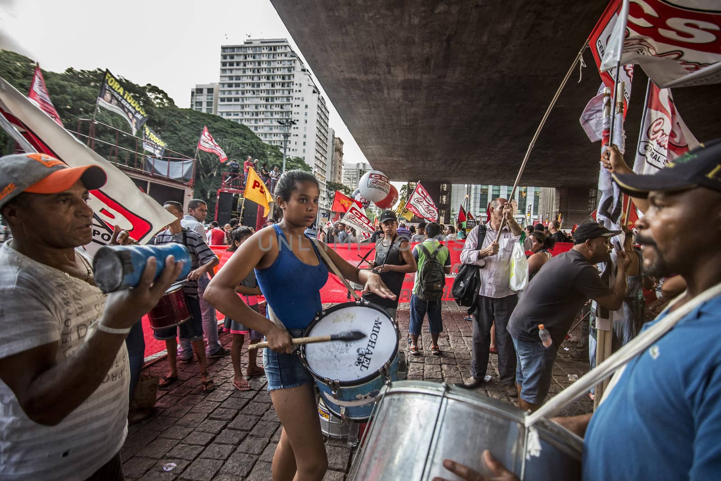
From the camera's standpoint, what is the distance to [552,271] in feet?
10.1

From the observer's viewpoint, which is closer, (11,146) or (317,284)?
(317,284)

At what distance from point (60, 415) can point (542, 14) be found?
9078 millimetres

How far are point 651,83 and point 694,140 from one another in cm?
74

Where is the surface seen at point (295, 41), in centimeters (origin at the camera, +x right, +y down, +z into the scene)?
(-173, -531, 873)

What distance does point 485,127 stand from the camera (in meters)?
14.1

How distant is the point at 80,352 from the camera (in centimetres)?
103

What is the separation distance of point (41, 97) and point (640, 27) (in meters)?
13.3

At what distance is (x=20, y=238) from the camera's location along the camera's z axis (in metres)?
1.27

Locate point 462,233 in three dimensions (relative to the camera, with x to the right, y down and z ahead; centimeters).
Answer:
(493, -36, 1591)

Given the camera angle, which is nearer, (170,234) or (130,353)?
(130,353)

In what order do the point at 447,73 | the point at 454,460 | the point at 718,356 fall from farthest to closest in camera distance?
the point at 447,73, the point at 454,460, the point at 718,356

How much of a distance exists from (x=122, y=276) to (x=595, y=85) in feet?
41.6

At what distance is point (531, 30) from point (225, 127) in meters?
48.5

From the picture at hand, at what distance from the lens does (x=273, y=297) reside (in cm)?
198

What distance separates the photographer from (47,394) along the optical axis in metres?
1.01

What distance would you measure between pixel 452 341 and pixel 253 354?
3.48 metres

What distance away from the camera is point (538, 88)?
10.2m

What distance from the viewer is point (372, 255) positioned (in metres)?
9.34

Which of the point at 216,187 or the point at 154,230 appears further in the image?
the point at 216,187

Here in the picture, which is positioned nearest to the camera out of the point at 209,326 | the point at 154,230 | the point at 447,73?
the point at 154,230

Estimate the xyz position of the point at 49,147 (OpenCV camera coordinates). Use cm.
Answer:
(-217, -65, 229)

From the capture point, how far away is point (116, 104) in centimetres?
1794
